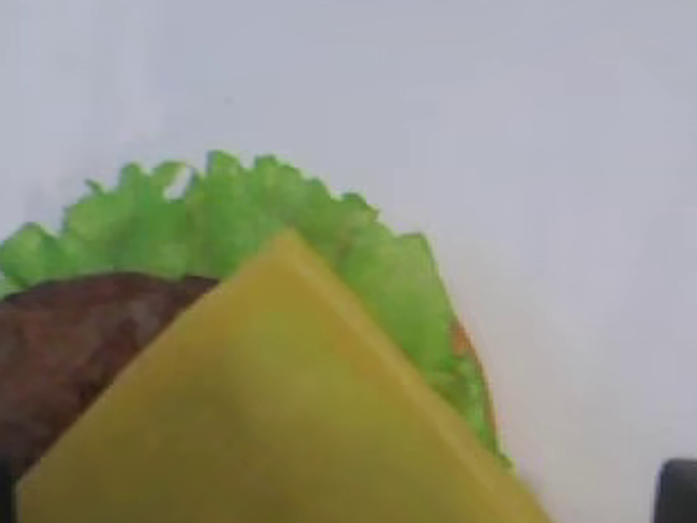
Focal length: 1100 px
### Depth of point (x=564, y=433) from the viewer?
It's roughly 19 centimetres from the lens.

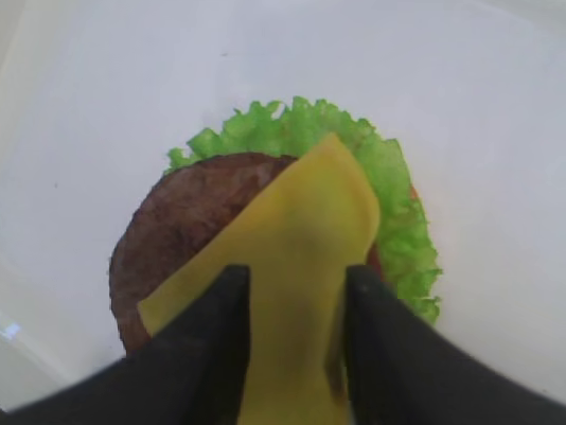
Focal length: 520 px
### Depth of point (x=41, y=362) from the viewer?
It's roughly 26 centimetres from the lens.

